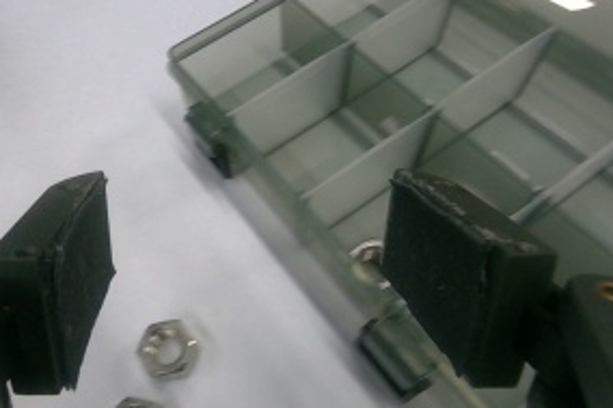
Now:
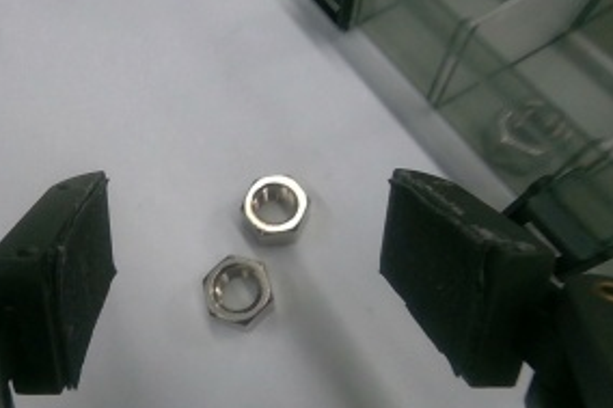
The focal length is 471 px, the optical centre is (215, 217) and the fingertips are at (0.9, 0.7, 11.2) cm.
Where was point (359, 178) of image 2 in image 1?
[243, 311]
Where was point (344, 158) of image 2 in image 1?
[231, 294]
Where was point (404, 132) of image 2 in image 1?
[281, 268]
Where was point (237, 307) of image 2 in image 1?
out of view
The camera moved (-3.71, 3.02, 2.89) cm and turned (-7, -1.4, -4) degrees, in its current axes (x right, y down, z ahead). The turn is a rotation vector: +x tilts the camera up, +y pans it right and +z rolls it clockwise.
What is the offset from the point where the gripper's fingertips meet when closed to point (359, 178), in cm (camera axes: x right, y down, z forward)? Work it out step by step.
Match in image 1: (243, 311)
Lens distortion: small
Corrected for the turn = (243, 311) rotated by (7, 1.4, 4) degrees = (249, 255)
Parallax in x = 249 - 359 = -110 px
Pixels from centre = 249 - 215 = 34 px
Depth = (focal length × move right - pixels from centre × move ahead) / parallax = (471 × (-3.71) - 34 × 2.89) / (-110) = (-1747.41 - 98.26) / (-110) = -1845.67 / (-110) = 16.8 cm
Right of the camera = (x - centre x) × depth / focal length = (359 - 215) × 16.8 / 471 = 5.1 cm
Down from the camera = (y - centre y) × depth / focal length = (178 - 217) × 16.8 / 471 = -1.4 cm
From the fingertips = (right, down, depth) - fingertips = (5.1, -1.4, 16.8) - (0.9, 0.7, 11.2) = (4.2, -2.1, 5.6) cm
Between the fingers? no
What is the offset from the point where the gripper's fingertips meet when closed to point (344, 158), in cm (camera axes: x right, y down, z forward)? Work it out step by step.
Match in image 1: (231, 294)
Lens distortion: small
Corrected for the turn = (231, 294) rotated by (7, 1.4, 4) degrees = (239, 237)
Parallax in x = 239 - 344 = -105 px
Pixels from centre = 239 - 215 = 24 px
Depth = (focal length × move right - pixels from centre × move ahead) / parallax = (471 × (-3.71) - 24 × 2.89) / (-105) = (-1747.41 - 69.36) / (-105) = -1816.77 / (-105) = 17.3 cm
Right of the camera = (x - centre x) × depth / focal length = (344 - 215) × 17.3 / 471 = 4.7 cm
Down from the camera = (y - centre y) × depth / focal length = (158 - 217) × 17.3 / 471 = -2.2 cm
From the fingertips = (right, down, depth) - fingertips = (4.7, -2.2, 17.3) - (0.9, 0.7, 11.2) = (3.8, -2.9, 6.1) cm
Between the fingers? no
